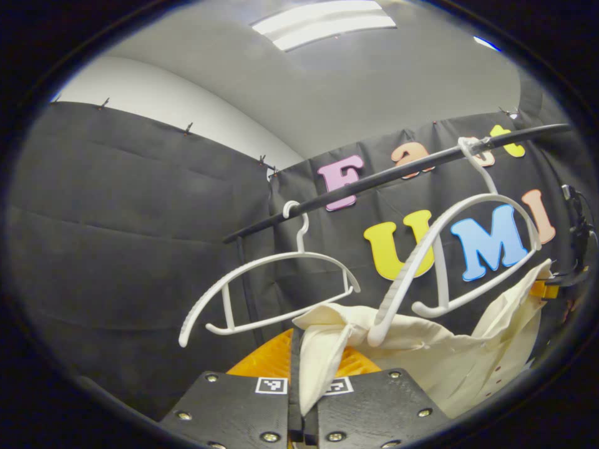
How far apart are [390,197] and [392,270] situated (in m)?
0.415

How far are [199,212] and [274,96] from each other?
2127mm

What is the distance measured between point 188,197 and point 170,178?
0.479 ft

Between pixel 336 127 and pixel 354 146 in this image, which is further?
pixel 336 127

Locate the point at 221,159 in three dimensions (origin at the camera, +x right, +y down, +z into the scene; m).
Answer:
(-0.476, -0.455, 1.100)

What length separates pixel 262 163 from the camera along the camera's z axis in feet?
4.663

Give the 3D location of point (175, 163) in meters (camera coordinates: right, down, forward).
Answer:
(-0.624, -0.352, 0.816)

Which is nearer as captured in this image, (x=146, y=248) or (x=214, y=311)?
(x=146, y=248)

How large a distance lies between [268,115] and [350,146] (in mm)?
1801

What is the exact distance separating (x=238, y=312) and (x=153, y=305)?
0.389 meters

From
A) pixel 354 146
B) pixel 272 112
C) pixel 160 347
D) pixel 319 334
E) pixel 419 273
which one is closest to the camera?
pixel 319 334

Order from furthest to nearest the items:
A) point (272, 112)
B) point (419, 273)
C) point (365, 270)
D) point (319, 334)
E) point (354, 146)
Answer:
1. point (272, 112)
2. point (354, 146)
3. point (365, 270)
4. point (419, 273)
5. point (319, 334)

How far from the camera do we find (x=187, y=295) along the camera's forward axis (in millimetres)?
643

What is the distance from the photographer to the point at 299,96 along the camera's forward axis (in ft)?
6.566

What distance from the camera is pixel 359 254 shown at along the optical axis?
0.909 metres

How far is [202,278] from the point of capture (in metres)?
0.731

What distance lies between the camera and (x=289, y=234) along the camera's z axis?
112.0 cm

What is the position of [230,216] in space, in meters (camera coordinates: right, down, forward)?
(-0.357, -0.047, 0.990)

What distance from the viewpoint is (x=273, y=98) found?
2.040m

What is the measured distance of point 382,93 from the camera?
5.668 ft

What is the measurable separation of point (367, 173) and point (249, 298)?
0.951 m

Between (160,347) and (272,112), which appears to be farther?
(272,112)

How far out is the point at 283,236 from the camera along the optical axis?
3.745 feet
